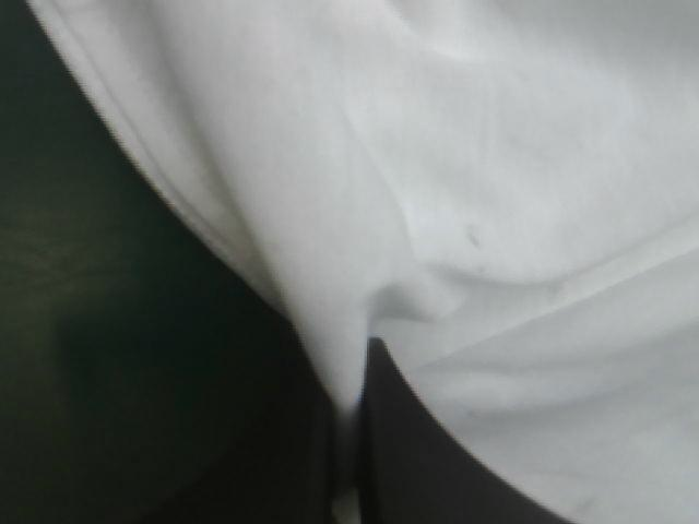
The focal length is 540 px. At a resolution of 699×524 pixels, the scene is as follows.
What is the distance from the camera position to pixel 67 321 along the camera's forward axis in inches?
4.26

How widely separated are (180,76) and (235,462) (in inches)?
2.74

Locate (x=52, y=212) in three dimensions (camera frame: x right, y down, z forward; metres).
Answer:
(-0.056, -0.004, 0.104)

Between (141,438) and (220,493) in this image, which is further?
(141,438)

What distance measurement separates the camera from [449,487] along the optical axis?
0.066m

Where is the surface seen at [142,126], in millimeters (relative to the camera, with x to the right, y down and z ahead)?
(-39, -21, 104)

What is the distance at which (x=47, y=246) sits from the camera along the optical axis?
0.105 metres

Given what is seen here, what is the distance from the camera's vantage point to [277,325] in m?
0.116

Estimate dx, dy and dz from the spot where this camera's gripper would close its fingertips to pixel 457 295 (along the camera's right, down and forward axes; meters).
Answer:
(0.025, -0.017, 0.009)

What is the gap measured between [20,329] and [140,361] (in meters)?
0.023

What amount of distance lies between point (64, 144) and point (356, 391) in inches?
2.81

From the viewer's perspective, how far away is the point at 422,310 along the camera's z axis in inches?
4.95

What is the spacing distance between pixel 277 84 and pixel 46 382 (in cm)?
7.6

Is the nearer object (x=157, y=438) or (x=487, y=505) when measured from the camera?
(x=487, y=505)

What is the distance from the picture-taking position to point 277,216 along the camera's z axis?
110 millimetres

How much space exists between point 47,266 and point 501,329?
10.2cm

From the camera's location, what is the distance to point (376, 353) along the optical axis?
0.107 meters

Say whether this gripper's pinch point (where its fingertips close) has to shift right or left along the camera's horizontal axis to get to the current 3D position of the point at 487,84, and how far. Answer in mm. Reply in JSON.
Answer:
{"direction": "right", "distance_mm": 32}

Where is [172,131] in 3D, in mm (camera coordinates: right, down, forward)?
(-33, -20, 105)

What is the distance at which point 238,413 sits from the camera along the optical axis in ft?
0.385

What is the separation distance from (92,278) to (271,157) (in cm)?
4.3

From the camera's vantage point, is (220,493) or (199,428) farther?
(199,428)

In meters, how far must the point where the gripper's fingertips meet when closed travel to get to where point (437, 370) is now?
0.022

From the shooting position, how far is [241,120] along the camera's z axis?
10.6 centimetres

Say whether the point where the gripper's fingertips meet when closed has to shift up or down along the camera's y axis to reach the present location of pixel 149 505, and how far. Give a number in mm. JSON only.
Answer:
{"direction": "down", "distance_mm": 27}
